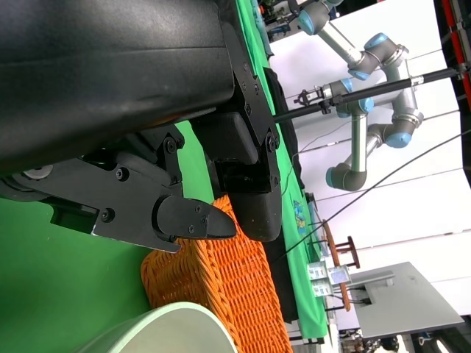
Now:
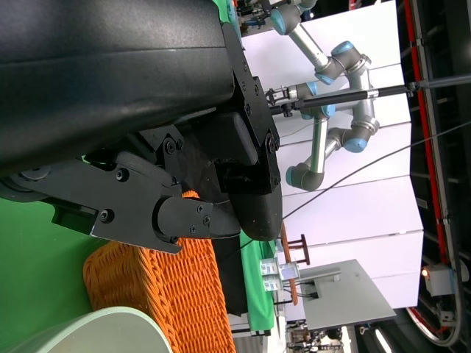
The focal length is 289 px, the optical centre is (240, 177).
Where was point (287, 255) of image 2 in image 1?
[335, 258]
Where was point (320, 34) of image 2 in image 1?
[350, 29]
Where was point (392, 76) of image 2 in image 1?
[433, 64]
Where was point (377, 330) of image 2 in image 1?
[438, 341]
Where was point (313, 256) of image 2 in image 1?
[362, 259]
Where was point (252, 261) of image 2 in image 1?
[299, 265]
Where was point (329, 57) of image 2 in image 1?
[362, 52]
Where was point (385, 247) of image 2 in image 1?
[441, 247]
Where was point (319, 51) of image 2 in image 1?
[351, 46]
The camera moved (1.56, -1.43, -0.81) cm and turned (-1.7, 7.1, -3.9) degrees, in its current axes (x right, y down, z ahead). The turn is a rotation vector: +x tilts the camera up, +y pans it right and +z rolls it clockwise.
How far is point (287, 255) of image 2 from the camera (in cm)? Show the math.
Same point in image 1: (335, 258)
Lens distortion: small
With the camera's turn undone = (335, 258) rotated by (1.7, -7.1, 3.9) degrees = (291, 251)
Parallax in x = 291 − 287 = 4 px, too small to triangulate
Depth ≈ 100.8 cm
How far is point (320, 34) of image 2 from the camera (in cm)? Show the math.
Same point in image 1: (350, 29)
Lens distortion: small
With the camera's turn undone = (350, 29) rotated by (1.7, -7.1, 3.9) degrees = (322, 31)
Parallax in y = 31 − 34 = -3 px, too small to triangulate
Depth ≈ 198.8 cm
